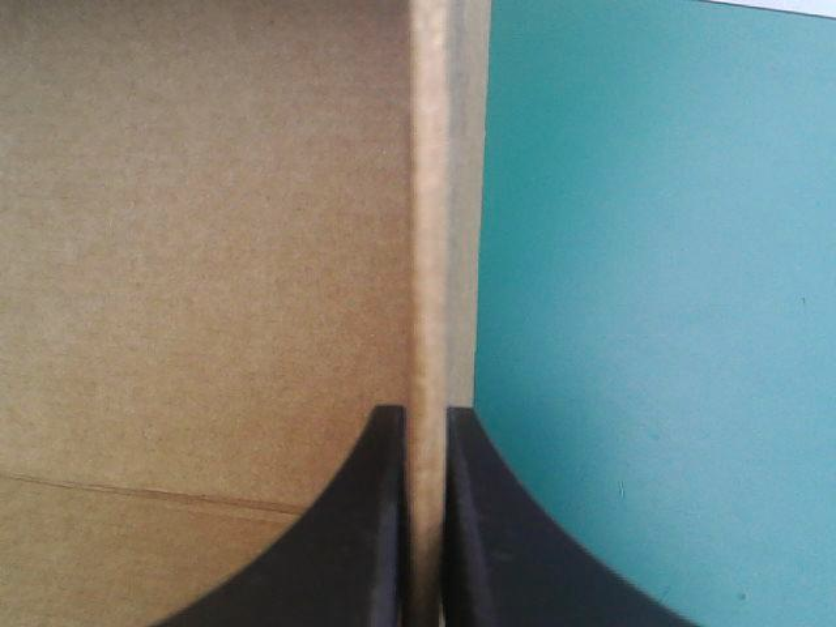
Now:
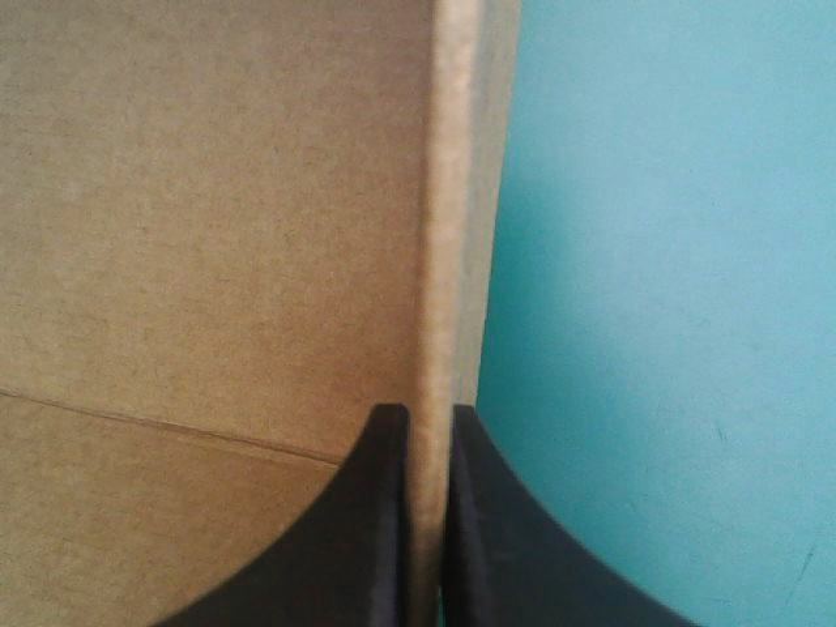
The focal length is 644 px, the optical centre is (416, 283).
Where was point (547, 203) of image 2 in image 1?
[542, 314]
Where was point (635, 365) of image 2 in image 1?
[577, 431]
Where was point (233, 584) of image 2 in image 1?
on the gripper
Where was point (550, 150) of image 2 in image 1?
[551, 282]
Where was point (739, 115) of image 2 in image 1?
[676, 284]
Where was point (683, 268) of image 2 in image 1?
[622, 374]
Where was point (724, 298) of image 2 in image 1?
[644, 399]
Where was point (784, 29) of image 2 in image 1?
[715, 237]
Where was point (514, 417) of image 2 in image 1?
hidden
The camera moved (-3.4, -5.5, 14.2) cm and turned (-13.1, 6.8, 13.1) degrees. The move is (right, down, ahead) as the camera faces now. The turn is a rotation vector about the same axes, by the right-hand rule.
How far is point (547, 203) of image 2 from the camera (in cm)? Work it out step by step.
In image 1: (542, 314)
Lens distortion: small
Corrected for the turn = (542, 314) rotated by (13.1, -6.8, -13.1) degrees = (453, 146)
Disparity in x = 453 - 547 = -94 px
Pixels from centre = 453 - 416 = 37 px
Depth = (focal length × move right - pixels from centre × move ahead) / disparity = (644 × (-3.4) - 37 × 14.2) / (-94) = (-2189.6 - 525.4) / (-94) = -2715 / (-94) = 28.9 cm
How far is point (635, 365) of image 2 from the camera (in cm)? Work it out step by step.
In image 1: (577, 431)
Lens distortion: small
Corrected for the turn = (577, 431) rotated by (13.1, -6.8, -13.1) degrees = (507, 251)
Disparity in x = 507 - 635 = -128 px
Pixels from centre = 507 - 416 = 91 px
Depth = (focal length × move right - pixels from centre × move ahead) / disparity = (644 × (-3.4) - 91 × 14.2) / (-128) = (-2189.6 - 1292.2) / (-128) = -3481.8 / (-128) = 27.2 cm
